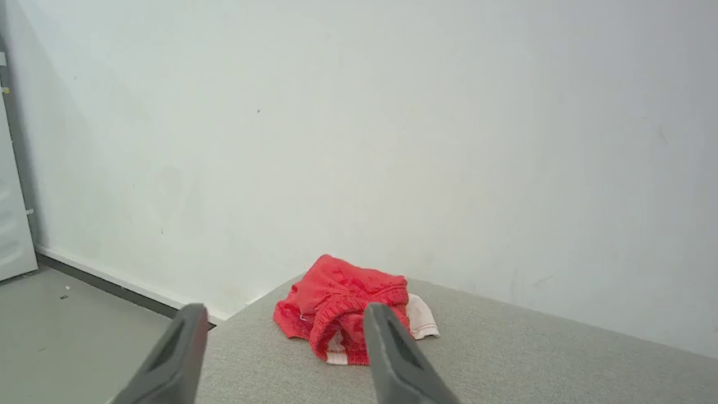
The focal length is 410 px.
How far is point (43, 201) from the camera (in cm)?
133.2
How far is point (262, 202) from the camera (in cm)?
87.6
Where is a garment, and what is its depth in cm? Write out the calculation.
Position in the image: (318, 314)
Edge pixels: (344, 364), (371, 269)
Size in the image = √((371 − 344)² + (364 − 269)²) = 99 px
Physical size ≈ 9.3 cm
Depth = focal length × physical size / size in the image = 410 × 9.3 / 99 = 38.5 cm
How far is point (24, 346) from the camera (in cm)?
106.3
